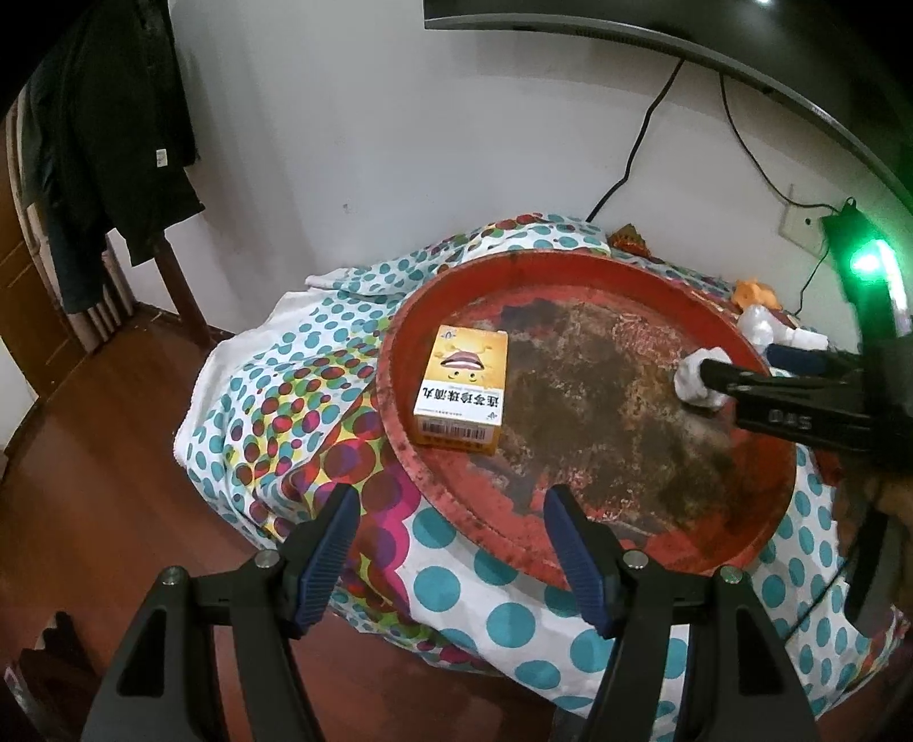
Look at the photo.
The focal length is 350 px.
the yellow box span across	0.050 m
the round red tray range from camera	0.187 m
